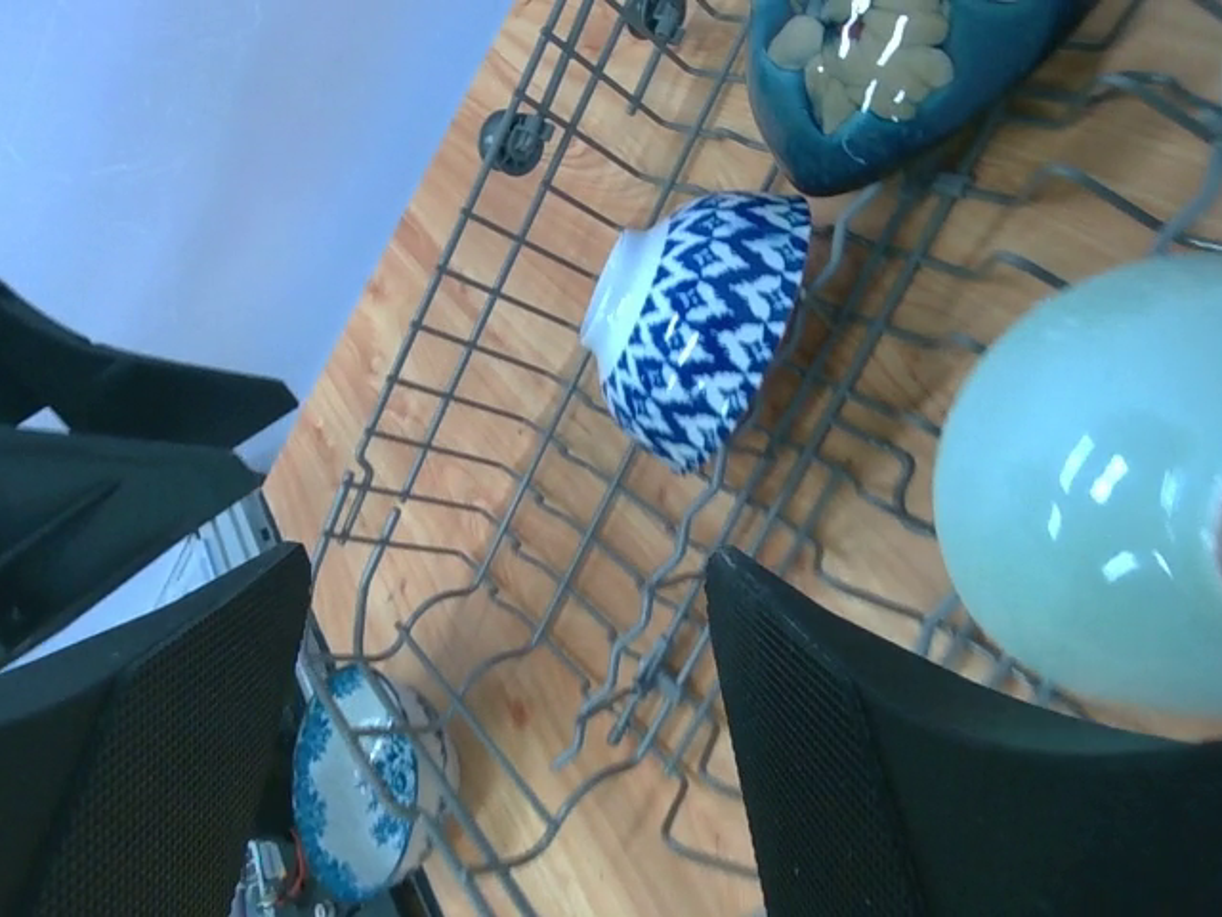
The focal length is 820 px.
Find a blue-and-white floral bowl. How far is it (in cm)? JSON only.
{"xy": [695, 297], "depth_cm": 27.6}
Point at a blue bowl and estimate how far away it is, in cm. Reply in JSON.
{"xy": [1003, 37], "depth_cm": 23.3}
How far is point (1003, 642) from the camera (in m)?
0.216
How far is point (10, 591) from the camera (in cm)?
22.3
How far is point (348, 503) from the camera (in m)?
0.591
